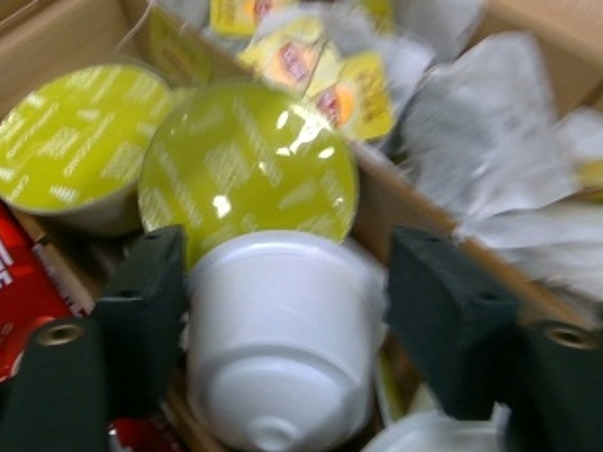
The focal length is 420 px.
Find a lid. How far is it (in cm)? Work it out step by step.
Position in the image: (249, 170)
Endpoints: (138, 184), (349, 151)
Size in pixels = sqrt((349 - 138)**2 + (184 - 151)**2) = 214 px
True size ~ 5.2 cm
Depth = focal length * true size / size in pixels = 420 * 5.2 / 214 = 10.2 cm
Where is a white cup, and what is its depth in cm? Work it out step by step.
Position in the image: (286, 289)
Endpoints: (188, 340), (375, 347)
Size in pixels = sqrt((375 - 188)**2 + (347 - 340)**2) = 187 px
True size ~ 3.7 cm
Depth = focal length * true size / size in pixels = 420 * 3.7 / 187 = 8.3 cm
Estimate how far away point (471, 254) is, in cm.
9.6
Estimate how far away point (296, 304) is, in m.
0.084
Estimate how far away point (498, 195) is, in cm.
10.5
